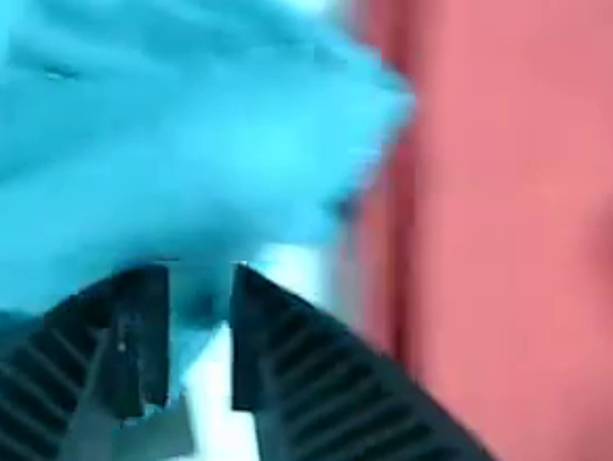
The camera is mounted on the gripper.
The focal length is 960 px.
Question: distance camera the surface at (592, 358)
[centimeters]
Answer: 16.6 cm

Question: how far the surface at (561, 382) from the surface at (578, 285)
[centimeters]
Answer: 1.6 cm

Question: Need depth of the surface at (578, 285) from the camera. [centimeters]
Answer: 16.2 cm

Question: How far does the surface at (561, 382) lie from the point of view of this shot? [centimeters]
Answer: 16.5 cm

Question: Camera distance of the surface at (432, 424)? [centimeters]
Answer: 10.0 cm

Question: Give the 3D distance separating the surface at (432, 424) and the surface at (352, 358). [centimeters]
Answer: 1.3 cm

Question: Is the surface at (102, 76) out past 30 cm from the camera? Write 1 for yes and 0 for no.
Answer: 0

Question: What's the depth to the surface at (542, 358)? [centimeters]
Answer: 16.3 cm

